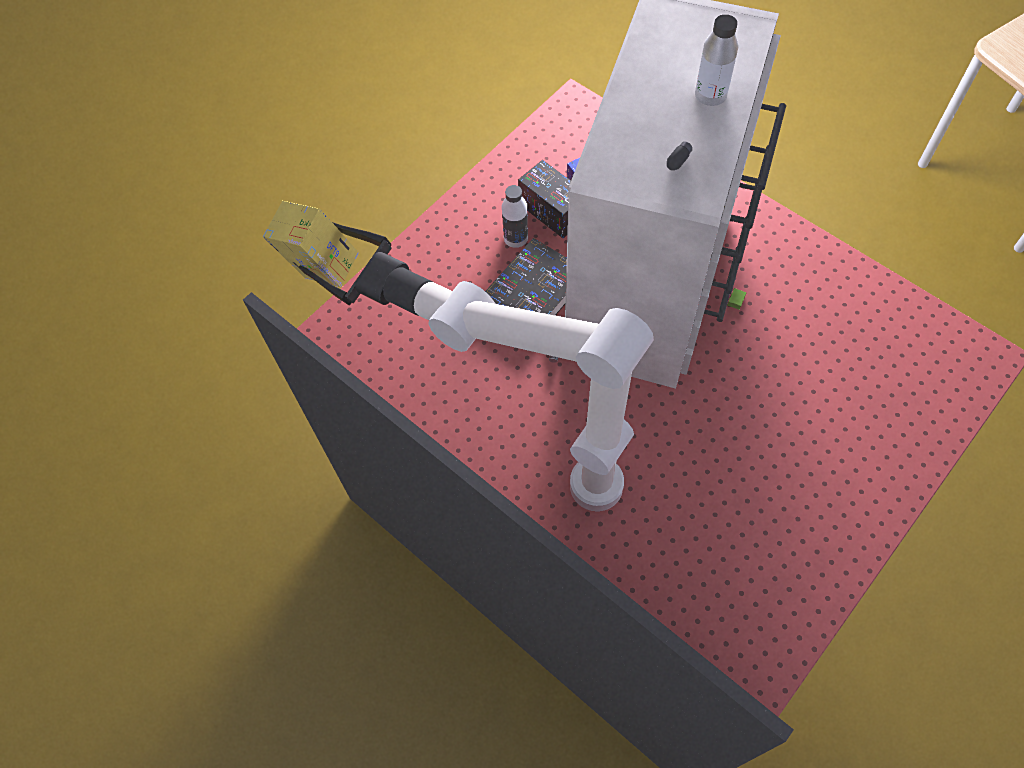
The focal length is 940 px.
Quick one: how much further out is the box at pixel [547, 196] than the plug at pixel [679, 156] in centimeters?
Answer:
49 cm
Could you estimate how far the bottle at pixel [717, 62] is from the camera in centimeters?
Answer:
126 cm
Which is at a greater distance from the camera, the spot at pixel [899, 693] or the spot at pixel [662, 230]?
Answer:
The spot at pixel [899, 693]
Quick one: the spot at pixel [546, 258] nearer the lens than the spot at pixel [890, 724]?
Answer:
Yes
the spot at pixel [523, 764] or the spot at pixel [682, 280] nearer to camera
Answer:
The spot at pixel [682, 280]
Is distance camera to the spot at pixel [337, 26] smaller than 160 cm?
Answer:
No
